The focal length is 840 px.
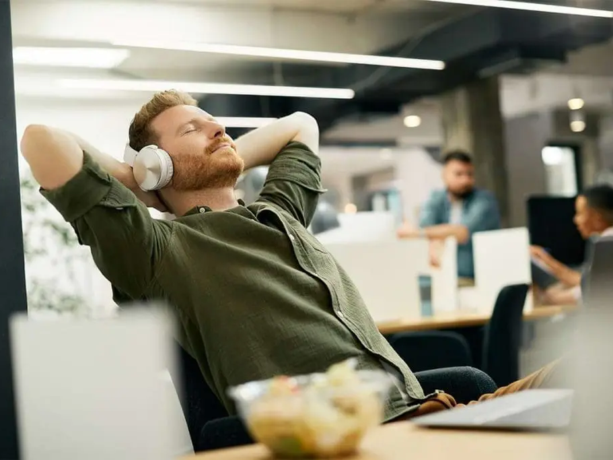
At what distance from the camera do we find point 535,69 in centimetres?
785

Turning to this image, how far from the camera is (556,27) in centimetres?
621

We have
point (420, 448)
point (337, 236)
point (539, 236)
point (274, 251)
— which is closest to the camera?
point (420, 448)

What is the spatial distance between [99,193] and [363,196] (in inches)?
220

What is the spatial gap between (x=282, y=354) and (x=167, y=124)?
2.04ft

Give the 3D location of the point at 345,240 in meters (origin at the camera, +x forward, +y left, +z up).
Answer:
(4.15, -0.19, -0.05)

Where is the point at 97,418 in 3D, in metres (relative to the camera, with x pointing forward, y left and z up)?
(1.00, 0.25, -0.22)

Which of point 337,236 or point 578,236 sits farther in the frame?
point 578,236

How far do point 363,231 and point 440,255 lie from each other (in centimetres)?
46

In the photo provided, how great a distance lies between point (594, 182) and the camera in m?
8.56

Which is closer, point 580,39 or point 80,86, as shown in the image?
point 80,86

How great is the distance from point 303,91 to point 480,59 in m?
1.59

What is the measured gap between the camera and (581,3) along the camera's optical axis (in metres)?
4.71

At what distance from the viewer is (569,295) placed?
4.50 m

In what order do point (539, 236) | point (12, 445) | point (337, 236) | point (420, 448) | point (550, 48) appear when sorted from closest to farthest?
point (420, 448), point (12, 445), point (337, 236), point (539, 236), point (550, 48)

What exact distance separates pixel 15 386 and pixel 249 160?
2.68 ft

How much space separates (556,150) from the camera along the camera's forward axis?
9.00 m

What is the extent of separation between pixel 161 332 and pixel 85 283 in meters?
1.41

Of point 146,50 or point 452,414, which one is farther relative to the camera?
point 146,50

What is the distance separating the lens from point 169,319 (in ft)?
5.31

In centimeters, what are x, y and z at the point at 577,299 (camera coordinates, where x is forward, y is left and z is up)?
(439, -140, -36)

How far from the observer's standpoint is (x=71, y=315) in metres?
2.19

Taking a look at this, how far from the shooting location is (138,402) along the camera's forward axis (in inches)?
36.3
